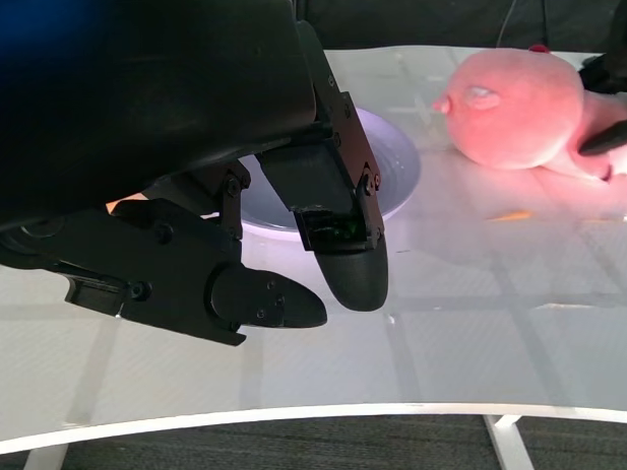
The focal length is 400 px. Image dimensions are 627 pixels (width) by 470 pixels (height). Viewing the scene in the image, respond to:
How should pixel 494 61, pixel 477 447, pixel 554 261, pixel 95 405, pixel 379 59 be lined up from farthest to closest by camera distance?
pixel 477 447 > pixel 379 59 > pixel 494 61 > pixel 554 261 > pixel 95 405

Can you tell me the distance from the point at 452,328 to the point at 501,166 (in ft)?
0.619

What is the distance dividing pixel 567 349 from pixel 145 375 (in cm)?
26.2

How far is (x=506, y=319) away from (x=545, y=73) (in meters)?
0.208

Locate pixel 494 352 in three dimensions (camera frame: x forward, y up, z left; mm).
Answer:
(252, -75, -115)

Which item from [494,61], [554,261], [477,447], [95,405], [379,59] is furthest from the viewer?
[477,447]

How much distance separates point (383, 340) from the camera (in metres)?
0.254

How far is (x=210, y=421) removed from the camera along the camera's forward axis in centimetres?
22.0

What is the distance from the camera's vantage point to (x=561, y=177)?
394 mm

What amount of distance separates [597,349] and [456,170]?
0.198 metres

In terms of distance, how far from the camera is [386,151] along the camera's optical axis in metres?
0.367

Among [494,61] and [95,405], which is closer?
[95,405]

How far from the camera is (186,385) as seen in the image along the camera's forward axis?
0.228 meters

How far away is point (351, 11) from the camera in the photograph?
2.725ft

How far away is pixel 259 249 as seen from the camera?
0.989 ft

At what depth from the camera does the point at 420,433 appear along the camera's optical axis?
3.104 ft

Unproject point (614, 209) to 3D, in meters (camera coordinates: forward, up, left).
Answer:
(0.363, 0.024, -0.279)

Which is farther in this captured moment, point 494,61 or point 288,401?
point 494,61

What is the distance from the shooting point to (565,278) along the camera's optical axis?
299 mm

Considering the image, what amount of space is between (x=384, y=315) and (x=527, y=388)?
95 mm

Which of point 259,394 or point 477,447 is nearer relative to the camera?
point 259,394

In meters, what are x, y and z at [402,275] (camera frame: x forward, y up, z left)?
(0.292, -0.030, -0.065)
